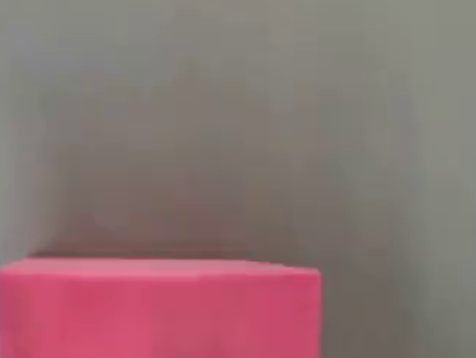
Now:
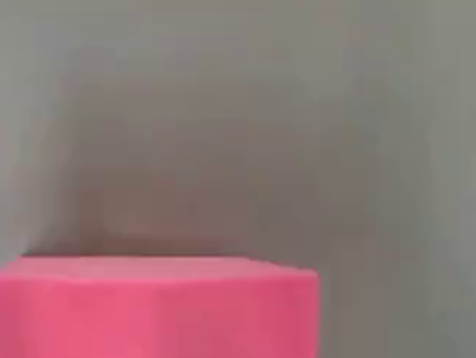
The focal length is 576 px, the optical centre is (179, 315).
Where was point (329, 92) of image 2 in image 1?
out of view
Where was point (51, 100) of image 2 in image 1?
out of view
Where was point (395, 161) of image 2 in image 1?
out of view
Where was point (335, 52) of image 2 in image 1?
out of view
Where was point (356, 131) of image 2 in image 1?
out of view
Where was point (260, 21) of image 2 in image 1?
out of view
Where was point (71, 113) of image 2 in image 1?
out of view
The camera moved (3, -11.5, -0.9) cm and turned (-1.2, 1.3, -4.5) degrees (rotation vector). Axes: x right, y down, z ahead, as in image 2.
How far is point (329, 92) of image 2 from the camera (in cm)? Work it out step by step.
Same point in image 1: out of view, so can't triangulate
Depth by eye ≈ 16.3 cm
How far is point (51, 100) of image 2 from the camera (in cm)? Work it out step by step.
Same point in image 1: out of view, so can't triangulate
Depth by eye ≈ 15.0 cm
